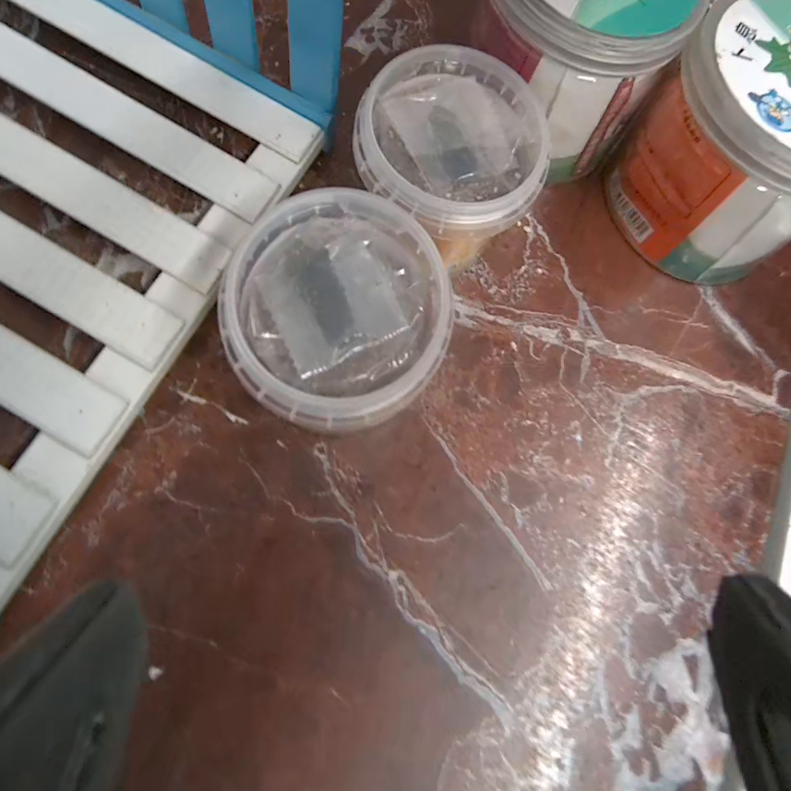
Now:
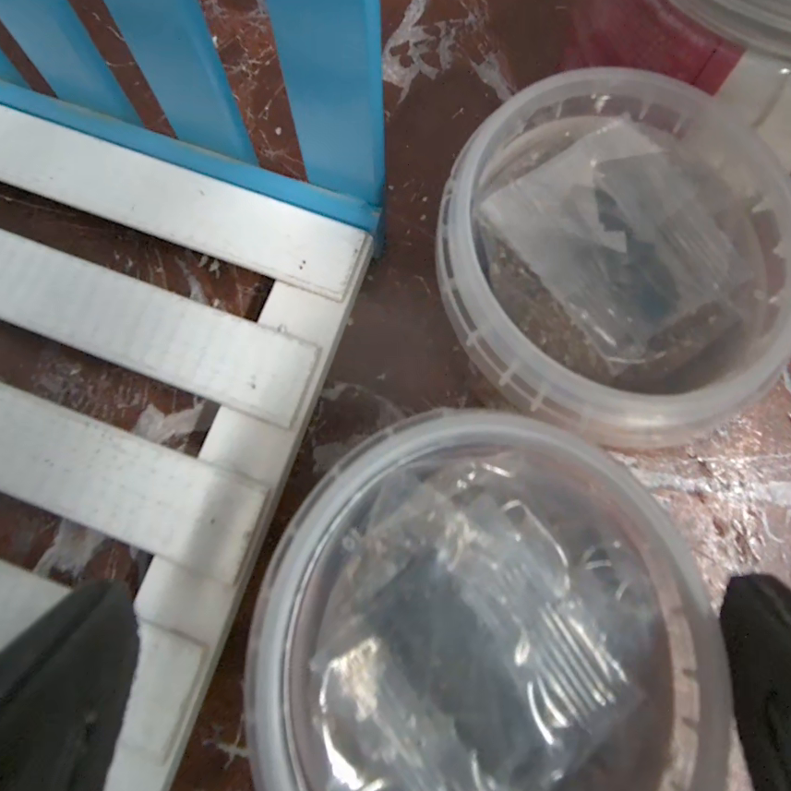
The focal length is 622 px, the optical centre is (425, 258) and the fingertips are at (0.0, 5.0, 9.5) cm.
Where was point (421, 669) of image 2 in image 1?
[306, 295]
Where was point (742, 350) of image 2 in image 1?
[501, 196]
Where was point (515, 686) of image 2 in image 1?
[351, 310]
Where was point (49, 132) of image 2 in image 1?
[131, 26]
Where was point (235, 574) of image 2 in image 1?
[210, 290]
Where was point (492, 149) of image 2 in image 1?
[395, 79]
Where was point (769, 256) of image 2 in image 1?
[530, 161]
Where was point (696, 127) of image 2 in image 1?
[512, 93]
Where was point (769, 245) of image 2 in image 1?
[532, 157]
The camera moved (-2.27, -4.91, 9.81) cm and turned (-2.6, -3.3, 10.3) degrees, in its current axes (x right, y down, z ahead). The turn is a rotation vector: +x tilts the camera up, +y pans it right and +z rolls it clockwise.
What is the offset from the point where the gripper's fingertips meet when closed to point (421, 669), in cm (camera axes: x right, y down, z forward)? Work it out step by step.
In image 1: (306, 295)
Lens distortion: small
With the camera's turn undone = (306, 295) rotated by (2.6, 3.3, -10.3) degrees = (349, 284)
Shift in y = 284 − 669 = -385 px
Pixels from centre = 284 − 258 = 26 px
Depth = (focal length × move down − pixels from centre × move ahead) ÷ shift = (622 × (-4.91) − 26 × 9.81) ÷ (-385) = (-3054.02 − 255.06) ÷ (-385) = -3309.08 ÷ (-385) = 8.6 cm
Right of the camera ≈ -0.1 cm
Down from the camera ≈ 5.3 cm
Offset = (right, down, depth) − fingertips = (-0.1, 5.3, 8.6) − (0.0, 5.0, 9.5) = (-0.1, 0.3, -0.9) cm
Would the fingertips close on that exact spot? yes
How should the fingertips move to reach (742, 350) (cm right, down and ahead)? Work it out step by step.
In image 1: (501, 196)
Lens distortion: small
With the camera's turn undone = (501, 196) rotated by (2.6, 3.3, -10.3) degrees = (523, 151)
Shift in x = 523 − 742 = -219 px
Pixels from centre = 523 − 425 = 98 px
Depth = (focal length × move right − pixels from centre × move ahead) ÷ shift = (622 × (-2.27) − 98 × 9.81) ÷ (-219) = (-1411.94 − 961.38) ÷ (-219) = -2373.32 ÷ (-219) = 10.8 cm
Right of the camera = (x − centre x) × depth ÷ focal length = (742 − 425) × 10.8 ÷ 622 = 5.5 cm
Down from the camera = (y − centre y) × depth ÷ focal length = (350 − 258) × 10.8 ÷ 622 = 1.6 cm
Offset = (right, down, depth) − fingertips = (5.5, 1.6, 10.8) − (0.0, 5.0, 9.5) = (5.5, -3.4, 1.3) cm
Would the fingertips close on that exact spot? no
